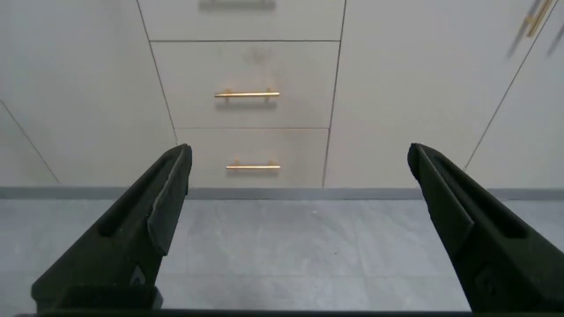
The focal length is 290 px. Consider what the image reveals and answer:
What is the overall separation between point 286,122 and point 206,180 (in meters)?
0.321

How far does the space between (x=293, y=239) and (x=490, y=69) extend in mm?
678

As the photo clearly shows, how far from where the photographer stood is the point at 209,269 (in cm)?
81.0

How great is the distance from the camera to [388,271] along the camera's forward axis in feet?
2.659

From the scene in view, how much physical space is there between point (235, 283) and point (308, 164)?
1.284ft

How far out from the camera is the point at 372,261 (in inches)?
32.72

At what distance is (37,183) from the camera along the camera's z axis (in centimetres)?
90.6

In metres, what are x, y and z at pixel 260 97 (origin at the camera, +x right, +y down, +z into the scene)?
(-0.049, -0.144, 0.689)

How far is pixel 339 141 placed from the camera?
80.2 cm

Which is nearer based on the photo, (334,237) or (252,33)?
(252,33)

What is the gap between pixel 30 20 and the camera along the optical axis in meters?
0.581

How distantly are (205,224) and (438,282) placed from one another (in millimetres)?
694

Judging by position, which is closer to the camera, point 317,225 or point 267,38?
point 267,38

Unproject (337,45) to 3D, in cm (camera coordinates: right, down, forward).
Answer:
(12.2, -24.4, 62.5)

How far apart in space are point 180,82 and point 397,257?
75.8 cm

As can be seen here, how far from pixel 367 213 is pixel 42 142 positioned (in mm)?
978

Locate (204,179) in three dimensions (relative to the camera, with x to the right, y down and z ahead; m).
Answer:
(-0.235, 0.065, 0.882)

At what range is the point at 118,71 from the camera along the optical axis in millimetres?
650

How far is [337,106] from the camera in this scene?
72.9 centimetres

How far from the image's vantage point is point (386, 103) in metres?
0.727

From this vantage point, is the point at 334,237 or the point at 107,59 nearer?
the point at 107,59
